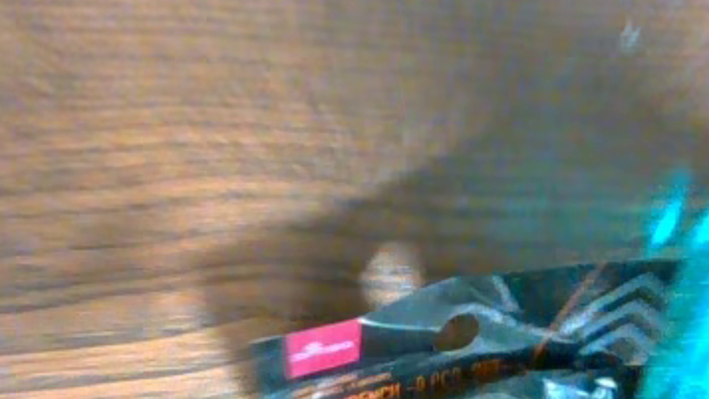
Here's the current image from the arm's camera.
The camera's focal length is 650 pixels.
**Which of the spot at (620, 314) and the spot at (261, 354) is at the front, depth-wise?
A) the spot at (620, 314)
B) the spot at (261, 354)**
B

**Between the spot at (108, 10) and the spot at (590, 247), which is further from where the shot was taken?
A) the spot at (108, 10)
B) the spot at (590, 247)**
B

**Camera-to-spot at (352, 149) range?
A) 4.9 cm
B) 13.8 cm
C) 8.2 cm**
B

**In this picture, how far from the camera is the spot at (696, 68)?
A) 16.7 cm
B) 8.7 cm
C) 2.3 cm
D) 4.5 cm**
A

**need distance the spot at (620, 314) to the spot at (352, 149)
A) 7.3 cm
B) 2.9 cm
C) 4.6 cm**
A

